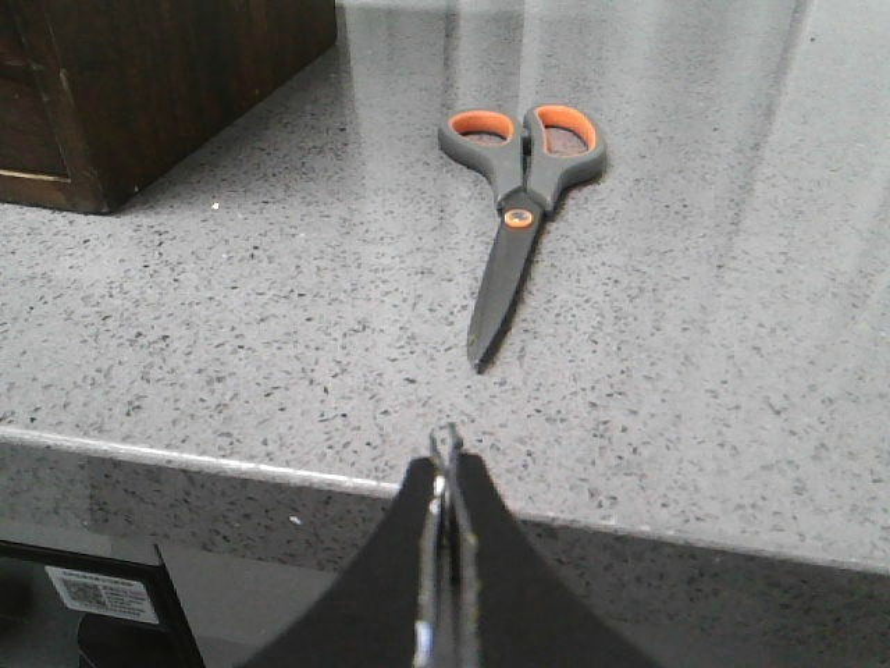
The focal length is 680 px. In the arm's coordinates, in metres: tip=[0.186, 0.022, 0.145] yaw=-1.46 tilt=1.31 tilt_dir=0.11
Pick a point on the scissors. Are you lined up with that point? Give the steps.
Scissors: at (518, 209)
Where the gripper would land, going straight down: (456, 636)
Error right in the picture ≈ 0.029 m
Error up in the picture ≈ 0.169 m
Picture right, in the arm's axes = (cos(yaw), sin(yaw)) = (cos(-1.46), sin(-1.46)) = (0.111, -0.994)
Picture up, in the arm's axes = (-sin(yaw), cos(yaw)) = (0.994, 0.111)
Move = error right × picture right + error up × picture up = 0.029 × (0.111, -0.994) + 0.169 × (0.994, 0.111) = (0.171, -0.010) m
Target = tip + move = (0.186, 0.022) + (0.171, -0.010) = (0.357, 0.012) m
Distance to move = √(0.171² + (-0.010)²) = 0.171 m
Lined up (within 0.02 m)? 0.171 ≥ 0.02, so no
